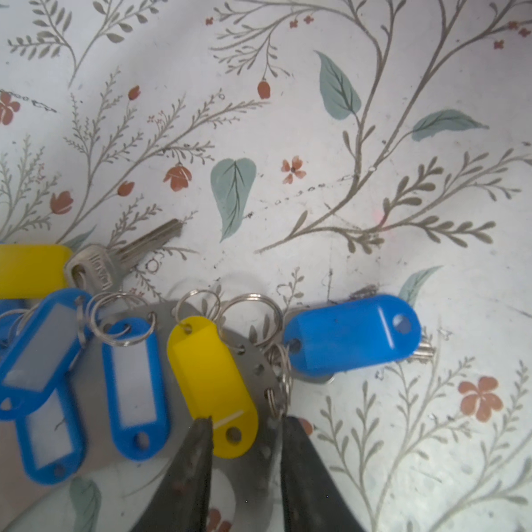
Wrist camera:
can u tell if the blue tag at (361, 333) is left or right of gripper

Right, as far as I can tell.

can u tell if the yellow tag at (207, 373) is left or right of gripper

Left, as far as I can tell.

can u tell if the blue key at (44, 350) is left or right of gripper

Left, as far as I can tell.

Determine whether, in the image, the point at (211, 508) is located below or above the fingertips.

In the image, the point at (211, 508) is below the fingertips.

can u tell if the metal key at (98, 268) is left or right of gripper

Left, as far as I can tell.

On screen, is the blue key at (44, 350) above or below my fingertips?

The blue key at (44, 350) appears above the fingertips in the picture.

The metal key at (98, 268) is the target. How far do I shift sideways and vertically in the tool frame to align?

Move 0.061 meters to the left and 0.029 meters up.

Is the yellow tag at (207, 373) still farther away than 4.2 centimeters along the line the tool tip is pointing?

No

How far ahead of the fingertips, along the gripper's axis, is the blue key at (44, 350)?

Around 0.026 meters to go.

